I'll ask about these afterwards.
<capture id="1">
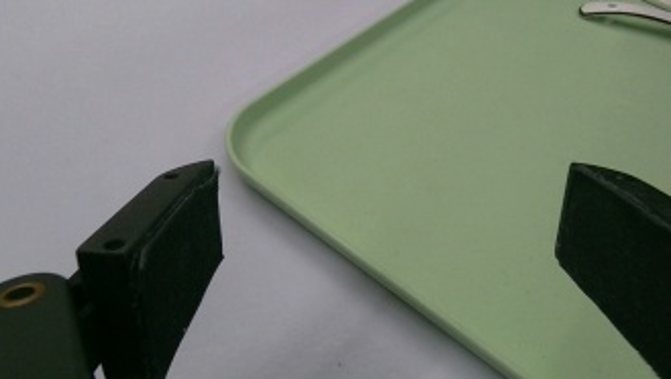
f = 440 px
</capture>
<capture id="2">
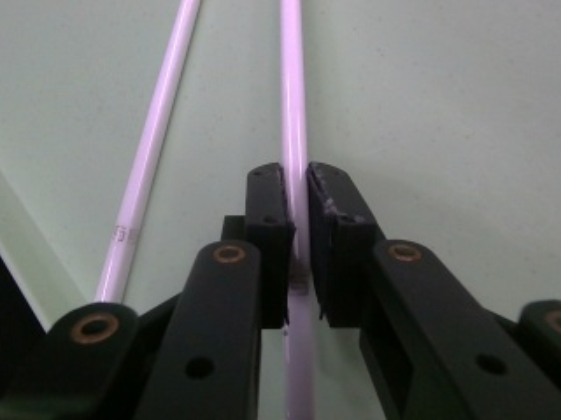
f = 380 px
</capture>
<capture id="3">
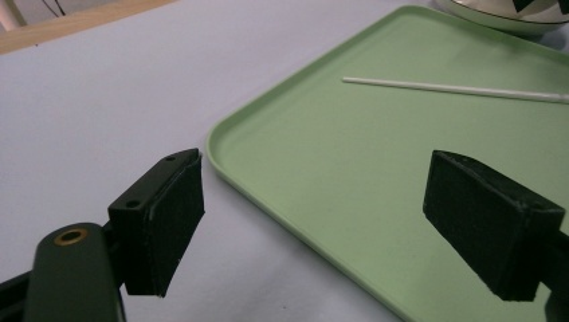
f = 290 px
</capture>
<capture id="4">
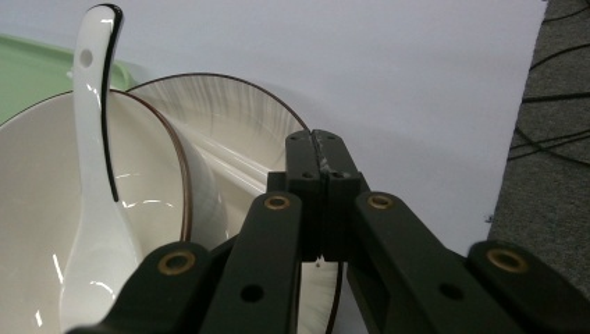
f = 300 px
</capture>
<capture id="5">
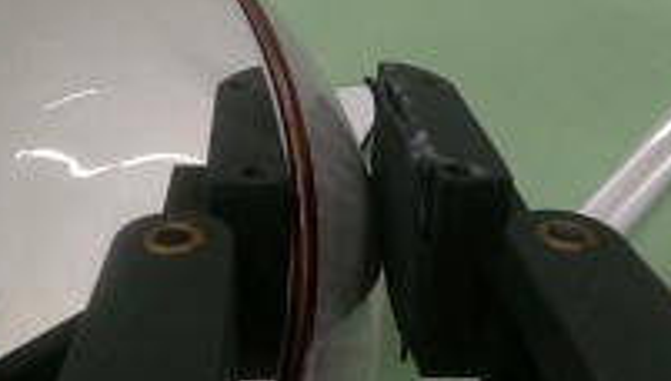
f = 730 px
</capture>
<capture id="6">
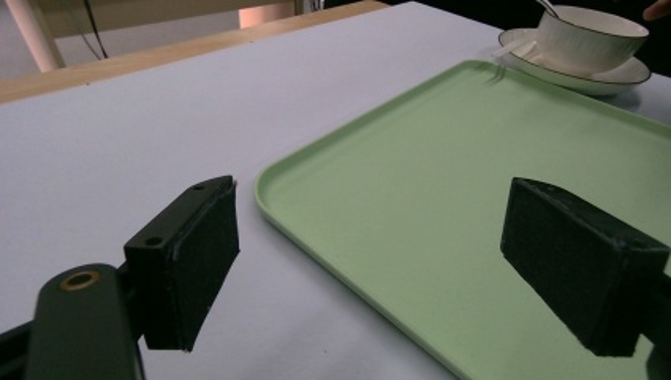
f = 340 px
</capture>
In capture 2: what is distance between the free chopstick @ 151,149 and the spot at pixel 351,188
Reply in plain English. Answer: ~7.6cm
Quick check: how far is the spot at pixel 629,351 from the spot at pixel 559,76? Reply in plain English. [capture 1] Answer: Roughly 17.4cm.
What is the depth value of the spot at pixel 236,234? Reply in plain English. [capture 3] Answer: 17.7cm.
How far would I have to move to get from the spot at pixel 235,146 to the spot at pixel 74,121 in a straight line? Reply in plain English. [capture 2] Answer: Roughly 7.3cm in a straight line.
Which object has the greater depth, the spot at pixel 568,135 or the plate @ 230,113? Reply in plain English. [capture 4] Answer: The spot at pixel 568,135 sits farther back.
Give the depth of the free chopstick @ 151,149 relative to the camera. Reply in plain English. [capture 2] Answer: The free chopstick @ 151,149 sits about 13.1cm away.
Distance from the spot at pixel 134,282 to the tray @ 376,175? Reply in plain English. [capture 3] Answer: Just about 17.5cm.
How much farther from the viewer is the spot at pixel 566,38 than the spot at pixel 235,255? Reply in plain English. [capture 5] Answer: It's 9.2cm deeper.
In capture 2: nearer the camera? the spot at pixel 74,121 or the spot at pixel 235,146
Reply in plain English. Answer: The spot at pixel 235,146 is nearer the lens.
